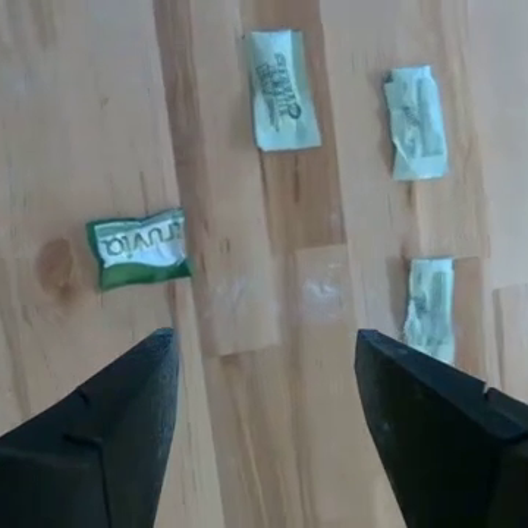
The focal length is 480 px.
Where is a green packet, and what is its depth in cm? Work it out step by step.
Pixel: (137, 244)
Endpoints: (95, 256), (183, 242)
Size in pixels = sqrt((183 - 95)^2 + (256 - 242)^2) = 89 px
Actual size ≈ 4.4 cm
Distance from the camera = focal length * actual size / size in pixels = 480 * 4.4 / 89 = 23.7 cm
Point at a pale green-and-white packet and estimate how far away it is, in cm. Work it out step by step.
Pixel: (414, 101)
Endpoints: (410, 68), (422, 178)
Size in pixels = sqrt((422 - 410)^2 + (178 - 68)^2) = 111 px
Actual size ≈ 5.9 cm
Distance from the camera = focal length * actual size / size in pixels = 480 * 5.9 / 111 = 25.5 cm
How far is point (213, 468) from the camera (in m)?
0.254
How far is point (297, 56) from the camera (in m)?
0.248
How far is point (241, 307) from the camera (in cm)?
25.1
